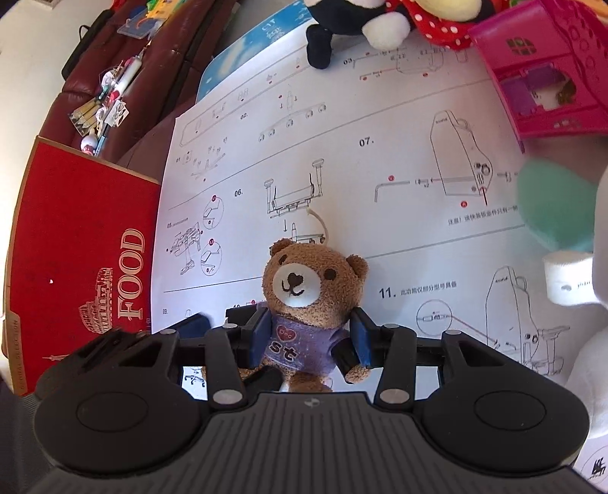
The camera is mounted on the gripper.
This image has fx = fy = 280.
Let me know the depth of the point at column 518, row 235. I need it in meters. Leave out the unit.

0.13

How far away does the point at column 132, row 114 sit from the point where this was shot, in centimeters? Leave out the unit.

89

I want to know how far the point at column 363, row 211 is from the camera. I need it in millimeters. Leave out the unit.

185

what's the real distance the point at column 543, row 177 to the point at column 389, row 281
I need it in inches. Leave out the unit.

4

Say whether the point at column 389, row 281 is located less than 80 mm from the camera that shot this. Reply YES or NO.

NO

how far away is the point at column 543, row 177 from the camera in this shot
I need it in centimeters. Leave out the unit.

10

